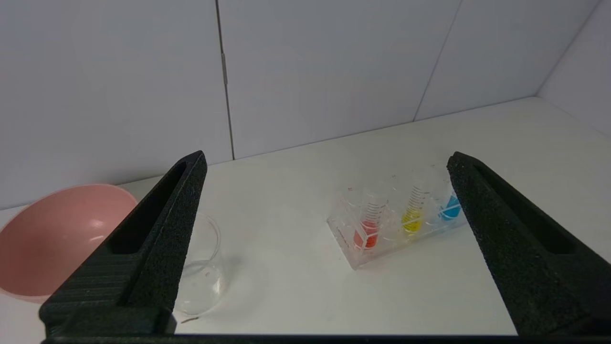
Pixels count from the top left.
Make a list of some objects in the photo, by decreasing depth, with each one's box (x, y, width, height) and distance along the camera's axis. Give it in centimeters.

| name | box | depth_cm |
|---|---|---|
| tube with blue liquid | [439, 185, 23, 36] | 44.7 |
| tube with yellow liquid | [401, 174, 29, 61] | 42.4 |
| clear glass beaker | [175, 212, 52, 104] | 39.1 |
| pink bowl | [0, 184, 137, 119] | 38.0 |
| tube with red liquid | [354, 185, 34, 64] | 36.3 |

